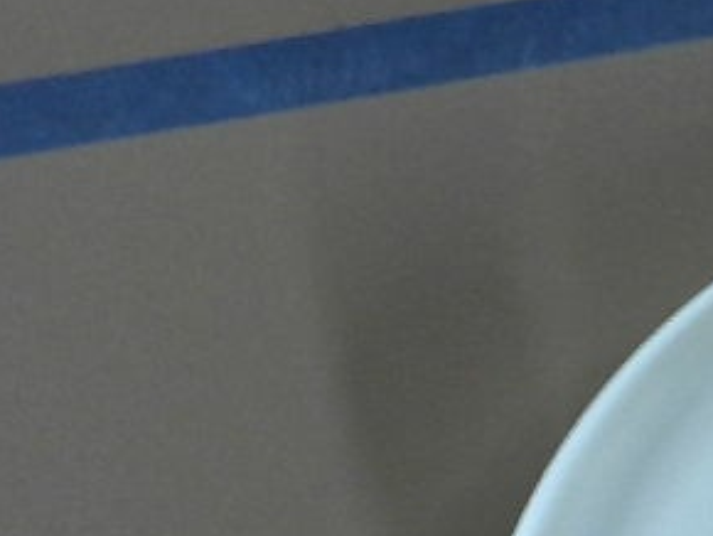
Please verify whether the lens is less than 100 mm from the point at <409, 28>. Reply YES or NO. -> NO.
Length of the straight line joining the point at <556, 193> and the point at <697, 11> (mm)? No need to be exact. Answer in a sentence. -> distance from the point at <556, 193> to the point at <697, 11> is roughly 33 mm
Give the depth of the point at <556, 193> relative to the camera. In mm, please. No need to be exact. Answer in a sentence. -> The point at <556, 193> sits 163 mm from the camera.
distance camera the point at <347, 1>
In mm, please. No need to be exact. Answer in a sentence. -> From the viewpoint of this photo, the point at <347, 1> is 159 mm away.
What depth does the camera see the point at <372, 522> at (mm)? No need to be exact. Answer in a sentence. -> From the viewpoint of this photo, the point at <372, 522> is 166 mm away.
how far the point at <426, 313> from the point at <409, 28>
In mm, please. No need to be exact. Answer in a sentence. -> A string stretched from the point at <426, 313> to the point at <409, 28> would measure 41 mm.
